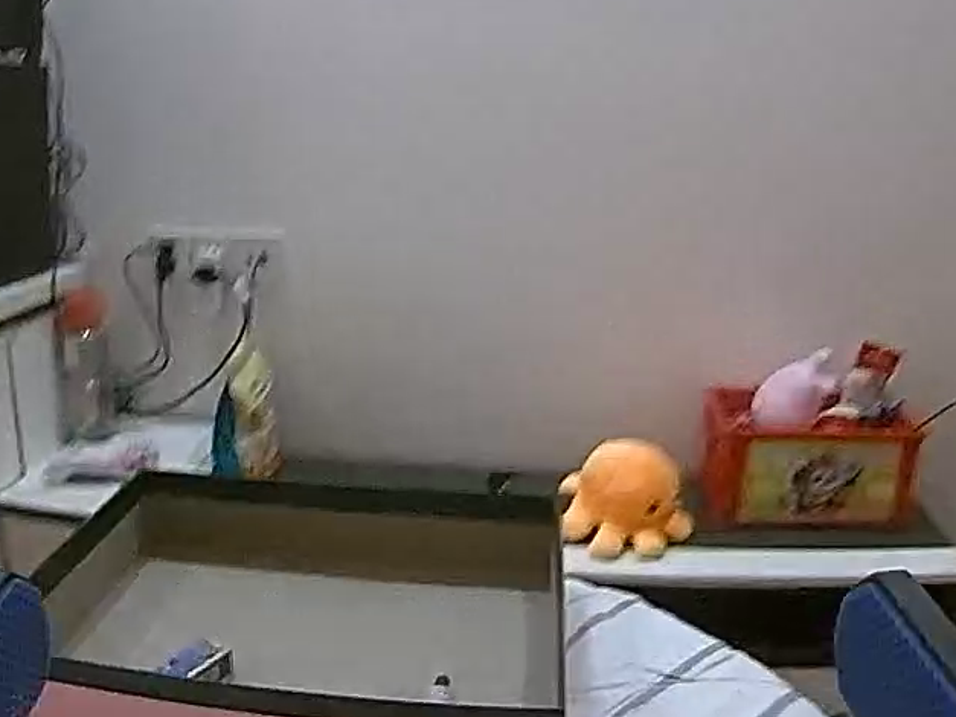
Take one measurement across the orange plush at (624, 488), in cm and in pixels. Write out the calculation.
Actual span ~ 15.1 cm
Edges: (623, 439), (627, 546)
Apparent span = sqrt((627 - 623)**2 + (546 - 439)**2) = 107 px
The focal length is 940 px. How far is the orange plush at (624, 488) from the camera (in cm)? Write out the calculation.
Depth = focal length * actual span / apparent span = 940 * 15.1 / 107 = 132.7 cm
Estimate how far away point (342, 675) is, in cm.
46.4
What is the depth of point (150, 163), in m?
1.566
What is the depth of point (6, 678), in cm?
9.3
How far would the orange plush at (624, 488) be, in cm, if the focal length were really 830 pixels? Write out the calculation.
Depth = focal length * actual span / apparent span = 830 * 15.1 / 107 = 117.1 cm
